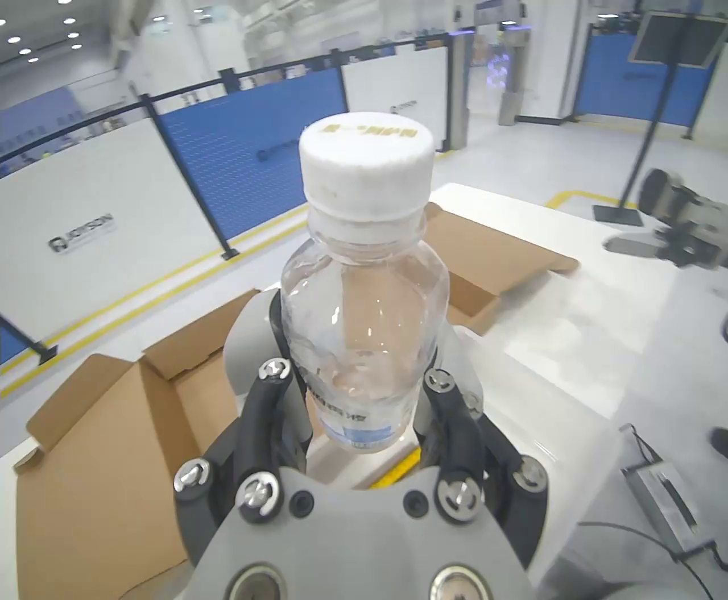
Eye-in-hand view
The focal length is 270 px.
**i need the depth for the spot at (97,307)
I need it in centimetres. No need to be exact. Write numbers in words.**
one hundred ninety-six centimetres

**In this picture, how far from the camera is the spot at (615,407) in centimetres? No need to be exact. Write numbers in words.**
thirty-three centimetres

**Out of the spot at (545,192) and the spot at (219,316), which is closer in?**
the spot at (219,316)

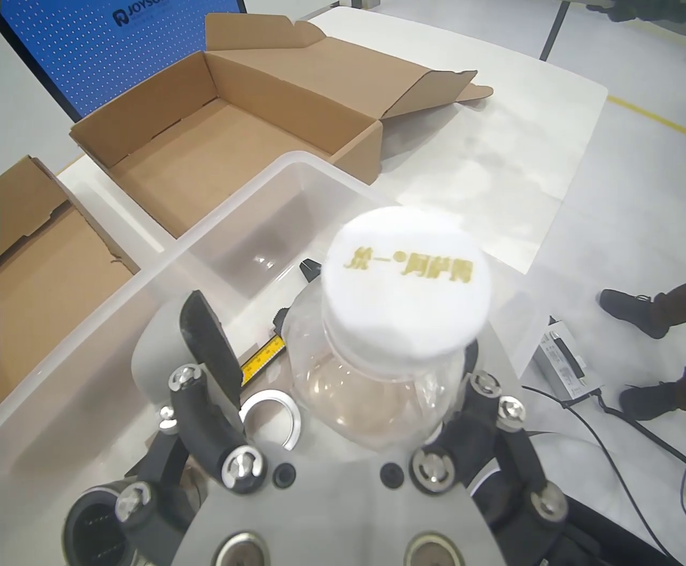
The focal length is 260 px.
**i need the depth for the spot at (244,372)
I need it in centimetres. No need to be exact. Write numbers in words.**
twenty-one centimetres

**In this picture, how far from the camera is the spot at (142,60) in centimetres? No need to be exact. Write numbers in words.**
one hundred sixty-two centimetres

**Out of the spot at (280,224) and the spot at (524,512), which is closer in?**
the spot at (524,512)

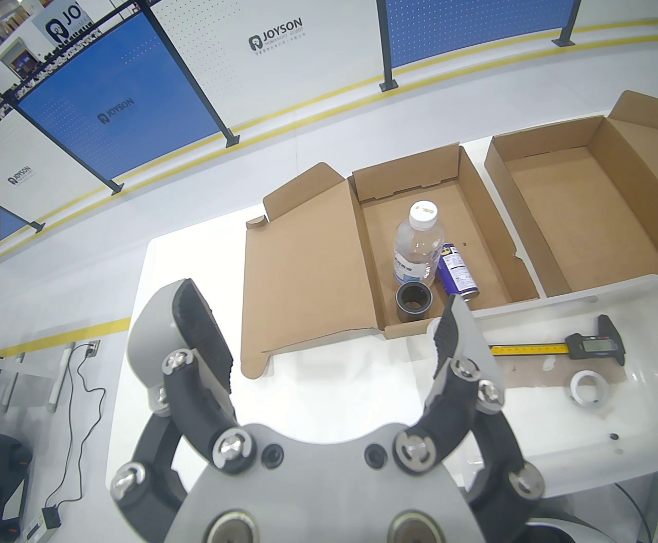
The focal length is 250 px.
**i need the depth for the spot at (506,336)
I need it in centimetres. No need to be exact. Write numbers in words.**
thirty-six centimetres

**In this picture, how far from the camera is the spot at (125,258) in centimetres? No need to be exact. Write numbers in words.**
two hundred three centimetres

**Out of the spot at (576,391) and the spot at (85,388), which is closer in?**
the spot at (576,391)

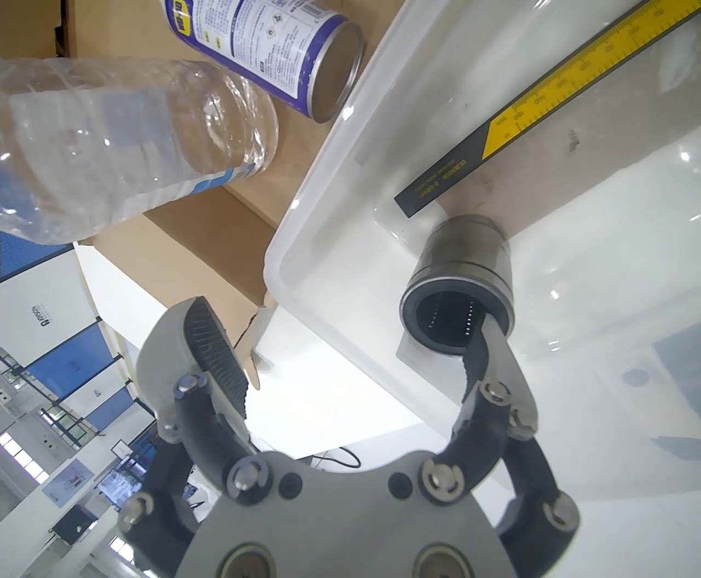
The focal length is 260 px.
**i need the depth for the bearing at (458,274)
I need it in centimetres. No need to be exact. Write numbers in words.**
eleven centimetres

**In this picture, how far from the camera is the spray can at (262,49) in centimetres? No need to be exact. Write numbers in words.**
eleven centimetres

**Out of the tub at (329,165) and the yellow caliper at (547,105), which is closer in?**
the tub

